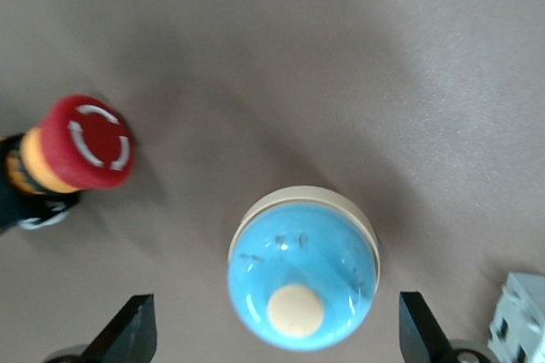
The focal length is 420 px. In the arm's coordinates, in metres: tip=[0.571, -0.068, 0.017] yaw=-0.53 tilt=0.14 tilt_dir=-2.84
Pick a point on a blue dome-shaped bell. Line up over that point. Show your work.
Blue dome-shaped bell: pixel (302, 265)
Spot straight below the gripper: (277, 300)
Error right in the image ≈ 0.011 m
Error up in the image ≈ 0.024 m
Image right, in the arm's axes = (cos(yaw), sin(yaw)) = (cos(-0.53), sin(-0.53)) = (0.863, -0.506)
Image up, in the arm's axes = (-sin(yaw), cos(yaw)) = (0.506, 0.863)
Move = error right × image right + error up × image up = 0.011 × (0.863, -0.506) + 0.024 × (0.506, 0.863) = (0.022, 0.015) m
Target = tip + move = (0.571, -0.068) + (0.022, 0.015) = (0.593, -0.053) m
Length of the move = √(0.022² + 0.015²) = 0.027 m
Lined up already (within 0.02 m)? 0.027 ≥ 0.02, so no
